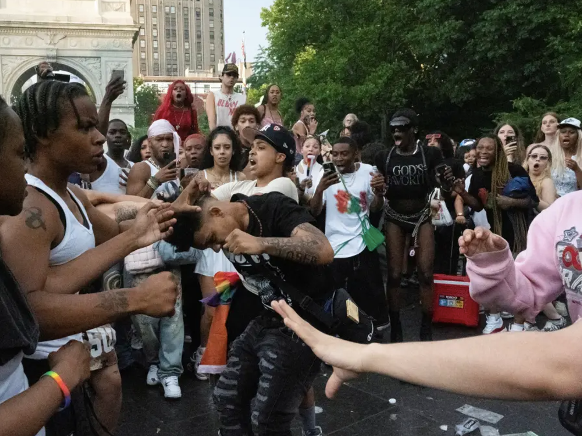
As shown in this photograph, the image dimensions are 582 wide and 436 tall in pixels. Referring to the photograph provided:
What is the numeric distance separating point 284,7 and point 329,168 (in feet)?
92.5

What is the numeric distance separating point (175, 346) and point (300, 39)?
91.0 feet

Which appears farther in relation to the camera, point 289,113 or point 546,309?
point 289,113

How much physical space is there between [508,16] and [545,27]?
125 centimetres

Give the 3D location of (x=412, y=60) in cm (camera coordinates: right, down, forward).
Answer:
(549, -712, 2534)

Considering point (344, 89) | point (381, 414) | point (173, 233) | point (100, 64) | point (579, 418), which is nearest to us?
point (579, 418)

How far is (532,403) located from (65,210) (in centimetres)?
382

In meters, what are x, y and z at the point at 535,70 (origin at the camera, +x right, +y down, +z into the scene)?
(8.12, -4.90, 18.67)

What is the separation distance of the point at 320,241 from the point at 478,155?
15.3 ft

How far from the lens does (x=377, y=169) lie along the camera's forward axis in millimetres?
5838

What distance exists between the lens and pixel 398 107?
2365 cm

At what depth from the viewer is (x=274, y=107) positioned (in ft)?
26.9

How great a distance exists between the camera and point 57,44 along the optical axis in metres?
36.0

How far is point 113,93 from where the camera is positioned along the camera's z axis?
4.40 m

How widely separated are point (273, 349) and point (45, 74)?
2.93 m

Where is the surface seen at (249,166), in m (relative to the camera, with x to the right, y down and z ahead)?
(-0.38, -0.47, 5.11)

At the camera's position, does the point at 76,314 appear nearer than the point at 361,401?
Yes

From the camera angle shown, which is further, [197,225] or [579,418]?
[197,225]

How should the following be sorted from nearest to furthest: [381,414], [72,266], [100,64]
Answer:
1. [72,266]
2. [381,414]
3. [100,64]

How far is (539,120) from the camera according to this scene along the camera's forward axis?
15062 mm

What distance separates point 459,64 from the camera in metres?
21.2

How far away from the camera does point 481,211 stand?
264 inches

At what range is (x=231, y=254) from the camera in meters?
2.89
